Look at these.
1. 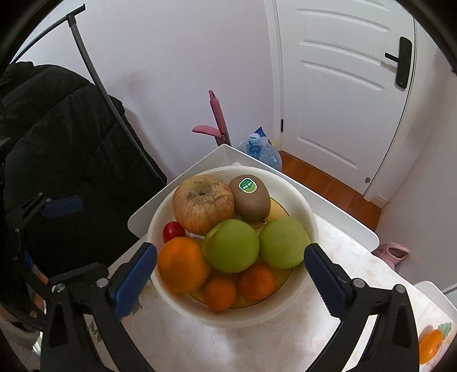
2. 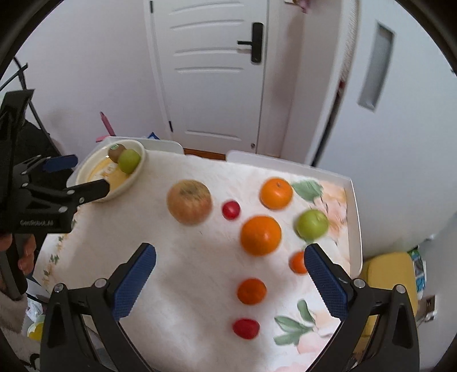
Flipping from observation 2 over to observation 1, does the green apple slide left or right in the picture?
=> left
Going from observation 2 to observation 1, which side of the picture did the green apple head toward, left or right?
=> left
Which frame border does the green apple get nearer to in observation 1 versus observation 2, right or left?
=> left
